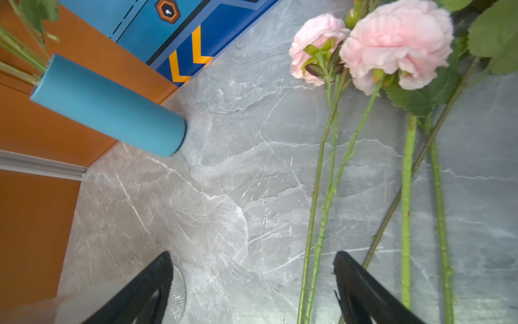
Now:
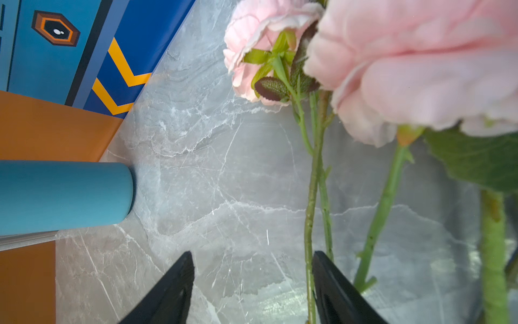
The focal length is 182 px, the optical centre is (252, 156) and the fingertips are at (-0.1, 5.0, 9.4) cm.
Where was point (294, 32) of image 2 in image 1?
[335, 40]
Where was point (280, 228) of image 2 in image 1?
[301, 155]
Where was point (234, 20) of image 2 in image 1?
[304, 27]
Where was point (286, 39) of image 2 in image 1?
[331, 43]
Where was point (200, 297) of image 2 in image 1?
[231, 204]
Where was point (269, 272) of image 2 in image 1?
[289, 181]
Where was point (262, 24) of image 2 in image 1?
[320, 31]
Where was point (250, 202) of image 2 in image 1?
[283, 141]
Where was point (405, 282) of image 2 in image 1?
[370, 178]
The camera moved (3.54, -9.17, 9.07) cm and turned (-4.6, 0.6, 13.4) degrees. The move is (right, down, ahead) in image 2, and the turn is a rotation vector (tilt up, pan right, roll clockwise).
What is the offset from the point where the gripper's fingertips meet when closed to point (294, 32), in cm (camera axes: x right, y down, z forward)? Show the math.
In image 1: (335, 40)
Lens distortion: small, but non-square pixels can throw off triangulation
Depth ≈ 11.1 cm
Right of the camera ≈ 2.5 cm
Down from the camera ≈ -7.1 cm
From the fingertips = (right, down, depth) − fingertips = (2.5, -7.1, 11.1) − (-0.1, 5.0, 9.4) = (2.6, -12.1, 1.7) cm
Would closing now pinch that exact spot? no
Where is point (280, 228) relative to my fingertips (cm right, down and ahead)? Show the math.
In image 1: (301, 155)
Lens distortion: small
Corrected for the turn = (301, 155) rotated by (4.6, -0.6, -13.4) degrees = (296, 129)
Parallax in y = 129 − 228 = -99 px
Pixels from centre = 129 − 156 = -27 px
Depth = (focal length × move down − pixels from centre × move ahead) / parallax = (182 × (-9.17) − (-27) × 9.07) / (-99) = (-1668.94 − (-244.89)) / (-99) = -1424.05 / (-99) = 14.4 cm
Right of the camera ≈ 2.2 cm
Down from the camera ≈ 5.3 cm
From the fingertips = (right, down, depth) − fingertips = (2.2, 5.3, 14.4) − (-0.1, 5.0, 9.4) = (2.3, 0.3, 5.0) cm
Would closing now pinch that exact spot? no
